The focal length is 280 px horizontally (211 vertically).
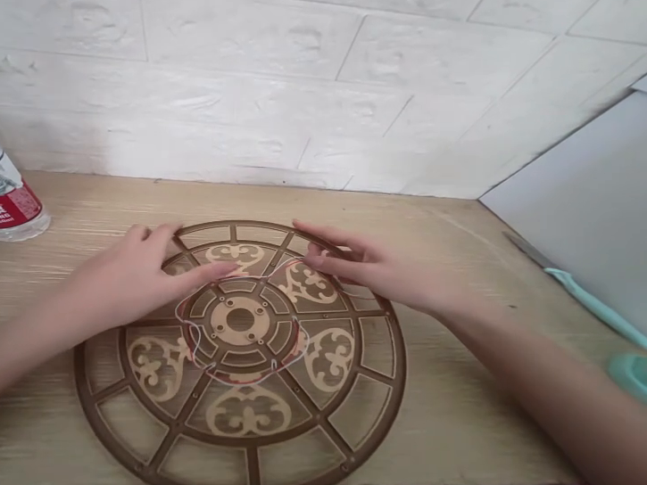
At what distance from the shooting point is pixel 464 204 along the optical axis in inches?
21.97

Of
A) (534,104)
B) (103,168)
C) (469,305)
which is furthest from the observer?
(534,104)

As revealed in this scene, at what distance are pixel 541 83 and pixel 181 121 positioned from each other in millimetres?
416

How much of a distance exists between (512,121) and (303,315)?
16.59 inches

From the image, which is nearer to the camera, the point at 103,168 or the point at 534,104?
the point at 103,168

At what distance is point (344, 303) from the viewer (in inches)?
10.99

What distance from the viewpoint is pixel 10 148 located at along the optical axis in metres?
0.256

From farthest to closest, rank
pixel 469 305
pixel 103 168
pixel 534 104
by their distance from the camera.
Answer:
pixel 534 104, pixel 103 168, pixel 469 305

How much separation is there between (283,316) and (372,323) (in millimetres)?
103

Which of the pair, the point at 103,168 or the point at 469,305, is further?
the point at 103,168

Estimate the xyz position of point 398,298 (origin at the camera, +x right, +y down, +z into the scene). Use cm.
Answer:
(5.2, 5.5, 25.4)

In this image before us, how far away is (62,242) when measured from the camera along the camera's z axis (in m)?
0.243

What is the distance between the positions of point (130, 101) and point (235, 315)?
32.6 centimetres

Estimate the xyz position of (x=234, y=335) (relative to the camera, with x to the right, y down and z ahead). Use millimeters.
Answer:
(-73, 101, 234)

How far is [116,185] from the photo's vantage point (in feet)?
1.087

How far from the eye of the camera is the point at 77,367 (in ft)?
0.599

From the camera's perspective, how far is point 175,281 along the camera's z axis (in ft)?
0.646

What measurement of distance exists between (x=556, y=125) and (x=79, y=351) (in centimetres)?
62.9

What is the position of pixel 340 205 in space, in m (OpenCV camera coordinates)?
(0.023, -0.075, 0.449)

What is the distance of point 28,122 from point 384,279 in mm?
456

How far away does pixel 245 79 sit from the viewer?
27.0 cm

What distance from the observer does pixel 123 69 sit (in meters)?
0.217
